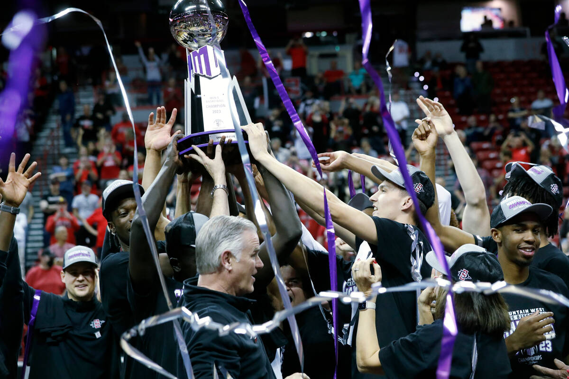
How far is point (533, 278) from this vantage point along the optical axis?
3205 mm

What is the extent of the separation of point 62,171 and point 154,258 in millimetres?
10617

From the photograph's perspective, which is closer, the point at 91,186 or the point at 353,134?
the point at 91,186

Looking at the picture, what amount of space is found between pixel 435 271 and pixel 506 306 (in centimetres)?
51

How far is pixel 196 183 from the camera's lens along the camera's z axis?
11.4 metres

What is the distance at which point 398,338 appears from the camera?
287 cm

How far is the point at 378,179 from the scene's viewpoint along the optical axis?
365 cm

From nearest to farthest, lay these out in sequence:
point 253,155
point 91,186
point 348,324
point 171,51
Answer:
point 253,155, point 348,324, point 91,186, point 171,51

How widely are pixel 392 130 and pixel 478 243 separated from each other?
5.29 feet

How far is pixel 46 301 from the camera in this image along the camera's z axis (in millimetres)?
4156

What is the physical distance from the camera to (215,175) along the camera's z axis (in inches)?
116

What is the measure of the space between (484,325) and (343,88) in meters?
14.7

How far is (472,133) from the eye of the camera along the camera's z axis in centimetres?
1476

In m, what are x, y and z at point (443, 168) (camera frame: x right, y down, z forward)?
(3.37, -0.45, 14.09)

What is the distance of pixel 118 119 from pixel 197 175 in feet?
43.2

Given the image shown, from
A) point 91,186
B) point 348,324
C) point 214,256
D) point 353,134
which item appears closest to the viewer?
point 214,256

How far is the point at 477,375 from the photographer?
2.53 m

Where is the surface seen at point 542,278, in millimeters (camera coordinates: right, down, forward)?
(1239, 427, 3193)

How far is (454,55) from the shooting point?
782 inches

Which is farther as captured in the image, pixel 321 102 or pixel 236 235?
pixel 321 102

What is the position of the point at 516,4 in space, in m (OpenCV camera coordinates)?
(7.61, -6.07, 21.80)

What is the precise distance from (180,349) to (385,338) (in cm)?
97

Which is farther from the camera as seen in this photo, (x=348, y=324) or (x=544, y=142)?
(x=544, y=142)
